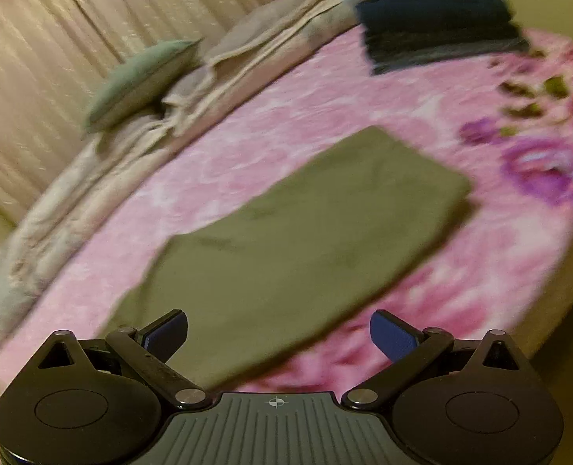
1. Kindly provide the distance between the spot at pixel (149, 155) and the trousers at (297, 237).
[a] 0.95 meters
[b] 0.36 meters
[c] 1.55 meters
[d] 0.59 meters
d
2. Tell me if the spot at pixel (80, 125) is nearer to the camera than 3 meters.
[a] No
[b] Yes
b
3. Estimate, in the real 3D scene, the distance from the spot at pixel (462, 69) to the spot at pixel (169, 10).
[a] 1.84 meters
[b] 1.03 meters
a
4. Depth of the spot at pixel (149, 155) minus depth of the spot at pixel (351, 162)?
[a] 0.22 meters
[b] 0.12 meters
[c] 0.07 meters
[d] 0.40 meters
d
